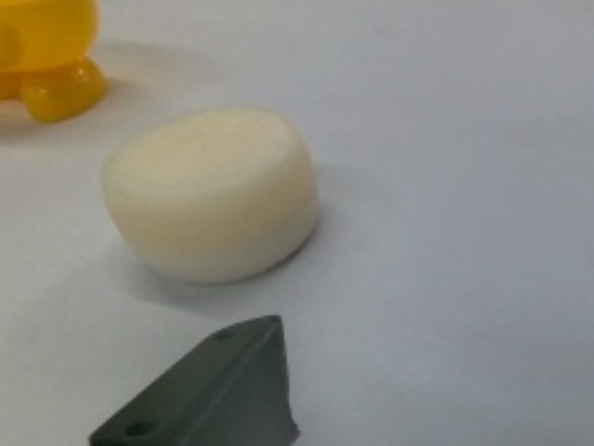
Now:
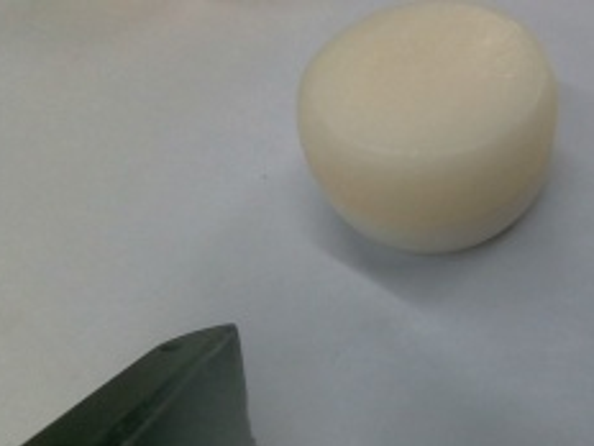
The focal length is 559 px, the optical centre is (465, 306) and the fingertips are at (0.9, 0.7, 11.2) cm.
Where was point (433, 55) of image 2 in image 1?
[206, 134]
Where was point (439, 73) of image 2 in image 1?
[210, 143]
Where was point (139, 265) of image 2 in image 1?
out of view
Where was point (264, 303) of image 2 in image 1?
[80, 345]
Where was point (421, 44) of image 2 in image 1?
[197, 130]
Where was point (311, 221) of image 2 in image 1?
[127, 282]
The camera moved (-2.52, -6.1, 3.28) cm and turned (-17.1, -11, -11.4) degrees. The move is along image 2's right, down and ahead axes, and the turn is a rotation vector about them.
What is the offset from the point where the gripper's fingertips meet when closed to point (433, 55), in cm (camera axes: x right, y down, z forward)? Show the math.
In image 1: (206, 134)
Lens distortion: small
Without the rotation = (206, 134) rotated by (17.1, 11, 11.4) degrees = (356, -98)
Parallax in y = -98 - 55 = -153 px
Pixels from centre = -98 - 306 = -404 px
Depth = (focal length × move down - pixels from centre × move ahead) / parallax = (559 × (-6.1) - (-404) × 3.28) / (-153) = (-3409.9 - (-1325.12)) / (-153) = -2084.78 / (-153) = 13.6 cm
Right of the camera = (x - centre x) × depth / focal length = (433 - 465) × 13.6 / 559 = -0.8 cm
Down from the camera = (y - centre y) × depth / focal length = (55 - 306) × 13.6 / 559 = -6.1 cm
From the fingertips = (right, down, depth) - fingertips = (-0.8, -6.1, 13.6) - (0.9, 0.7, 11.2) = (-1.7, -6.8, 2.4) cm
Between the fingers? no
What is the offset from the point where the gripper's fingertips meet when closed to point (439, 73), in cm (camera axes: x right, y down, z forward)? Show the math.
In image 1: (210, 143)
Lens distortion: small
Without the rotation = (210, 143) rotated by (17.1, 11, 11.4) degrees = (359, -87)
Parallax in y = -87 - 73 = -160 px
Pixels from centre = -87 - 306 = -393 px
Depth = (focal length × move down - pixels from centre × move ahead) / parallax = (559 × (-6.1) - (-393) × 3.28) / (-160) = (-3409.9 - (-1289.04)) / (-160) = -2120.86 / (-160) = 13.3 cm
Right of the camera = (x - centre x) × depth / focal length = (439 - 465) × 13.3 / 559 = -0.6 cm
Down from the camera = (y - centre y) × depth / focal length = (73 - 306) × 13.3 / 559 = -5.5 cm
From the fingertips = (right, down, depth) - fingertips = (-0.6, -5.5, 13.3) - (0.9, 0.7, 11.2) = (-1.5, -6.2, 2.1) cm
Between the fingers? no
